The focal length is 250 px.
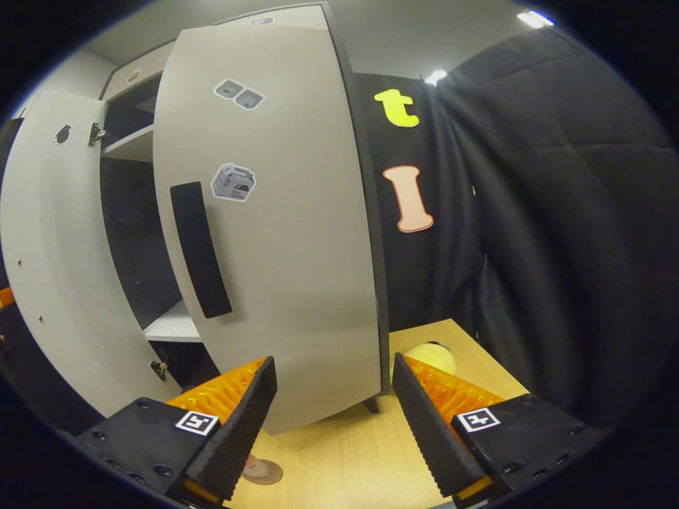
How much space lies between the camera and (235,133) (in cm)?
21.7

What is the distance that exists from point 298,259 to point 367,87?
44.33 inches

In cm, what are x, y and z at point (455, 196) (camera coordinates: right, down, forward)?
(53.7, -30.3, 99.9)

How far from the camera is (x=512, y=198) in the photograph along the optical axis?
2.422 feet

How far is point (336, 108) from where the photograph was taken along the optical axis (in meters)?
0.276

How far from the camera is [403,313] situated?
101.6cm

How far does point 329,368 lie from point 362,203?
282mm

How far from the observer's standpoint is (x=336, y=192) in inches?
11.75

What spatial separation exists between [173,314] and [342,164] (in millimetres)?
557

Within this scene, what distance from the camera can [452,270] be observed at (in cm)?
102.5

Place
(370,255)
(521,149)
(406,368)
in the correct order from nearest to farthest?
(406,368)
(370,255)
(521,149)

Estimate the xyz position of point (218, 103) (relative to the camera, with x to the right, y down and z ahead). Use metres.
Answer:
(-0.134, -0.193, 0.195)

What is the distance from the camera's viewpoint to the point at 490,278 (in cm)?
95.8

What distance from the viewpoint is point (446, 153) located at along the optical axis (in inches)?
38.59

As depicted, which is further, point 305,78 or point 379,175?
point 379,175

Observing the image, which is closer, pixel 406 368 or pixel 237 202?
pixel 406 368

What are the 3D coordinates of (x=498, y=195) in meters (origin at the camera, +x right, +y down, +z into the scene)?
(0.654, -0.276, 0.809)

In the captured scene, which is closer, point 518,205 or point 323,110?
point 323,110

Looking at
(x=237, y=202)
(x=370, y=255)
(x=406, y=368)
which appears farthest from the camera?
(x=370, y=255)

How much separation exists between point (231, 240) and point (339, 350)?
0.782 ft

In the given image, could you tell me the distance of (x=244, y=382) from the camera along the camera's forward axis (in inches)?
4.08

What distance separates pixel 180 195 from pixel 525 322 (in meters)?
1.117

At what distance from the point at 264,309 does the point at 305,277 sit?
0.220 feet
